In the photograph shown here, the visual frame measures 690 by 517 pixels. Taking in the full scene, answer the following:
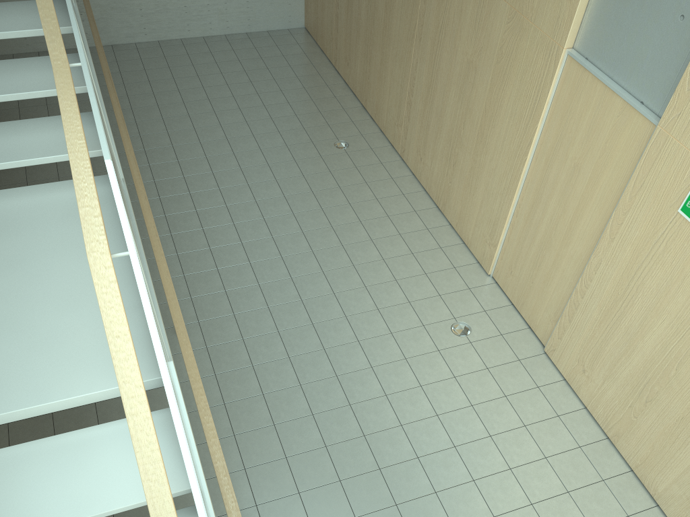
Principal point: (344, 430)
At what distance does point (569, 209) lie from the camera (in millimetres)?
4448

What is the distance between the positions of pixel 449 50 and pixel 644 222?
9.37 feet

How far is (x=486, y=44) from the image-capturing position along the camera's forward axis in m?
4.81

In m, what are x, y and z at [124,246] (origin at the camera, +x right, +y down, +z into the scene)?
(-1.26, -1.05, 3.29)

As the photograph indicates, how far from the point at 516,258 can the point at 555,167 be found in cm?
92

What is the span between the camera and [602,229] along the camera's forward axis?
4.18 meters

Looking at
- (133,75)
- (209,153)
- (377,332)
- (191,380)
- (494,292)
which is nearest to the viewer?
(191,380)

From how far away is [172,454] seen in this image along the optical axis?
2692mm

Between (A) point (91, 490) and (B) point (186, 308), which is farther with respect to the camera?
(B) point (186, 308)

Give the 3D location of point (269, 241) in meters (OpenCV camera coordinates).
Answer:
(-0.77, -1.92, 5.83)

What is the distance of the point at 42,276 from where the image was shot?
311cm

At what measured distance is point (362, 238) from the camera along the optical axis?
19.5 feet

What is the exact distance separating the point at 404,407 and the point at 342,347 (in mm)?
819

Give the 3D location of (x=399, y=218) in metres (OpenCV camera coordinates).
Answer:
(0.58, -2.28, 6.17)

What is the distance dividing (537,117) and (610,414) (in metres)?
2.40

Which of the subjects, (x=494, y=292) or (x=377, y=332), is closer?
(x=377, y=332)

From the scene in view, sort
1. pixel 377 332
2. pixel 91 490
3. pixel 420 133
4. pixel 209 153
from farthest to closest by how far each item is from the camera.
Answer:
pixel 209 153 > pixel 420 133 > pixel 377 332 > pixel 91 490

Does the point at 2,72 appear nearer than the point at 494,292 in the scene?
Yes

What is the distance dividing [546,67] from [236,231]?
315 centimetres

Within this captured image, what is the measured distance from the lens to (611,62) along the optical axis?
3782 mm

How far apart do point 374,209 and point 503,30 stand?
81.5 inches

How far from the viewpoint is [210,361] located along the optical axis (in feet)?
16.0

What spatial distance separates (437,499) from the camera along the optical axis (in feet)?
14.0
